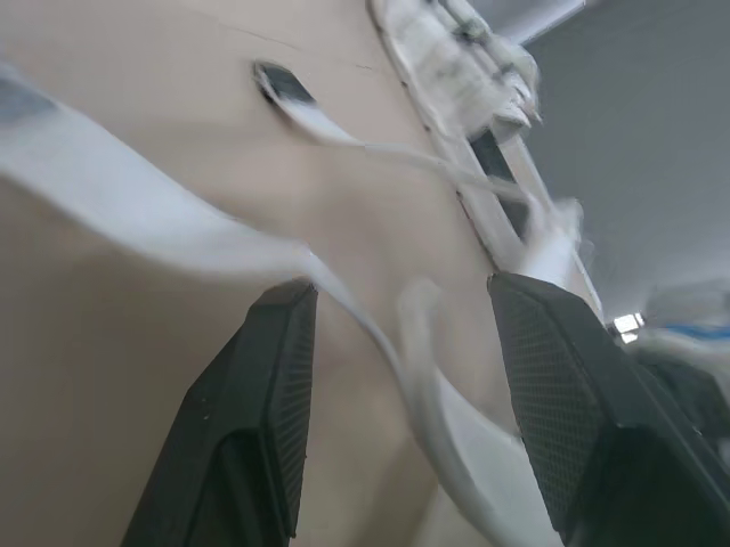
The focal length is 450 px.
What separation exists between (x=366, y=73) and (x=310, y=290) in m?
0.248

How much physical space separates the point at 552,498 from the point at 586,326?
0.028 meters

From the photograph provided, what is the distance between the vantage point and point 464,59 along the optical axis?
0.319 m

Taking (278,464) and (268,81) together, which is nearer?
(278,464)

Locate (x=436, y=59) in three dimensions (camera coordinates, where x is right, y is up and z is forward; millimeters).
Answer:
(49, 155, 324)

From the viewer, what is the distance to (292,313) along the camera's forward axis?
3.02 inches

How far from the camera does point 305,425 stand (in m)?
0.079

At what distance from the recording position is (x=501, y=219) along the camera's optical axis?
0.332 m

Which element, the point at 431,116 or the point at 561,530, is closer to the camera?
the point at 561,530

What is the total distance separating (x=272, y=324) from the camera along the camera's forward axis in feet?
0.241

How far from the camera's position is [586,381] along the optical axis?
6.1 cm

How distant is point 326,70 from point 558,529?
0.759 ft

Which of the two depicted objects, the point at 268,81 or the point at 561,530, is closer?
the point at 561,530

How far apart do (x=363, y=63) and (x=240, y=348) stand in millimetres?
276

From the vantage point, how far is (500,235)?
332 millimetres

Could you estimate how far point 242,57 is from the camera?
0.177 metres

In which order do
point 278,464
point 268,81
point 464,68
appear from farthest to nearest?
point 464,68, point 268,81, point 278,464

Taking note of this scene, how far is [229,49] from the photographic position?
17.2cm

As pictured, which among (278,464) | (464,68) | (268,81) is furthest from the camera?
(464,68)

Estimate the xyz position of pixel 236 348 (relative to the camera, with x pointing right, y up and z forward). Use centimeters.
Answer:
(-2.0, -1.2, 6.9)

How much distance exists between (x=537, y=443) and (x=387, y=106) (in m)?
0.267

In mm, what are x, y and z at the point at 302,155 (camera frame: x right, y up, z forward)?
(-26, 47, 180)

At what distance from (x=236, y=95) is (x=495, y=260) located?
9.16 inches
